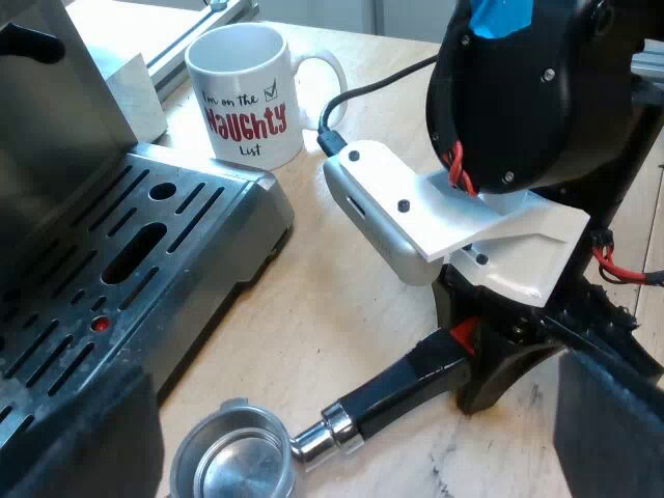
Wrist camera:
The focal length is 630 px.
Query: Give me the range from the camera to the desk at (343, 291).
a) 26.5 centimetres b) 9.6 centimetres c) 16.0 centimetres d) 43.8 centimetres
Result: d
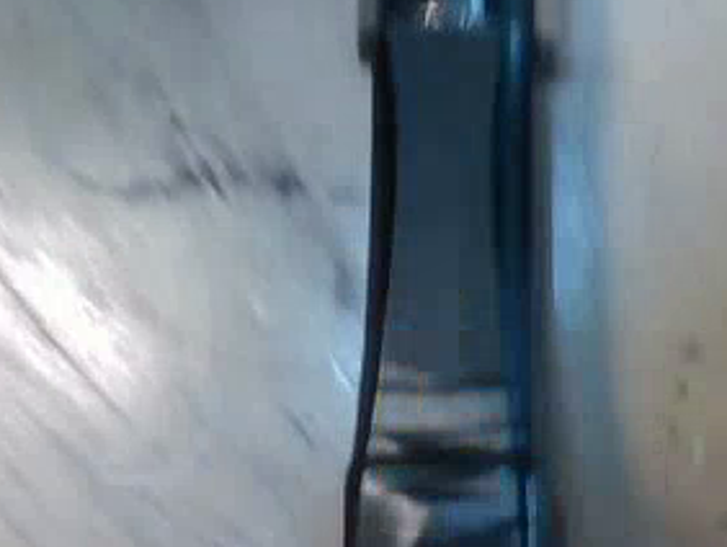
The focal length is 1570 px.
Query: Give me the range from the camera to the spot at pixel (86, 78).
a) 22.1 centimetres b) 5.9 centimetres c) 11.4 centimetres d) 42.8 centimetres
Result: a
